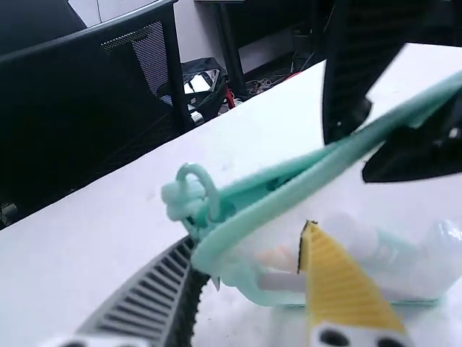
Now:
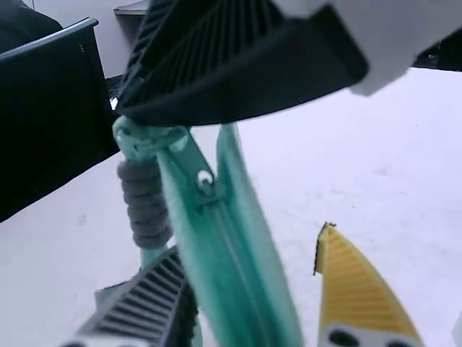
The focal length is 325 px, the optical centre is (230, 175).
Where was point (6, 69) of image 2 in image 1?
[91, 45]
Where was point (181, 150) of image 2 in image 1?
moved
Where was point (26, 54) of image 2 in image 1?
[110, 31]
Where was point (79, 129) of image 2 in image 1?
[152, 108]
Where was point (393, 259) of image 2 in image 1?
out of view
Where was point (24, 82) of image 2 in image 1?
[107, 59]
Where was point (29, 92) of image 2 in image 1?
[110, 68]
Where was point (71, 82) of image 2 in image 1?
[148, 61]
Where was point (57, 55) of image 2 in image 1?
[138, 33]
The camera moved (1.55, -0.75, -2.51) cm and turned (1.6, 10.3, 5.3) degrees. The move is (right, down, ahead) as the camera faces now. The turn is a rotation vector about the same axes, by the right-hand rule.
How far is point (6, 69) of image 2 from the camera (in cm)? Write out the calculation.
Match in image 1: (91, 45)
Lens distortion: small
Corrected for the turn = (91, 45) rotated by (-1.6, -10.3, -5.3) degrees = (5, 60)
Shift in y = 60 - 69 = -9 px, too small to triangulate
Depth by eye: about 59.6 cm
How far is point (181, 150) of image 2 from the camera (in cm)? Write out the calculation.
Match in image 1: it moved, so can't triangulate
Depth by eye: about 11.8 cm
